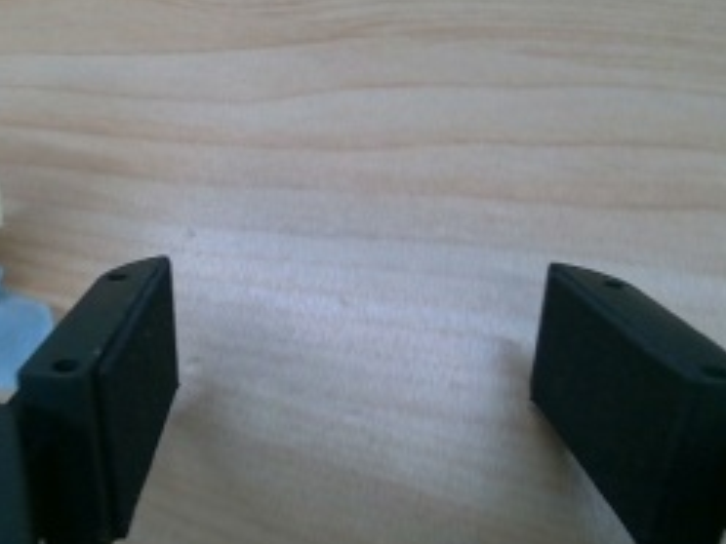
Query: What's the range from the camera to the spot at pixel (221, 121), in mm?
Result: About 136 millimeters from the camera.
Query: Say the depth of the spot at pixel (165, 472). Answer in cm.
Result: Its depth is about 10.2 centimeters.
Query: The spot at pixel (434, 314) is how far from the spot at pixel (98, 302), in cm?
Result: Close to 6.0 centimeters.
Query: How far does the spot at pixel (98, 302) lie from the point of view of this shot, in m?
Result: 0.078 meters, roughly.
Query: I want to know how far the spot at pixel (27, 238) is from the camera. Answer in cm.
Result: About 12.2 centimeters.
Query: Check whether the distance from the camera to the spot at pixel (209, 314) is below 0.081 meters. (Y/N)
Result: N
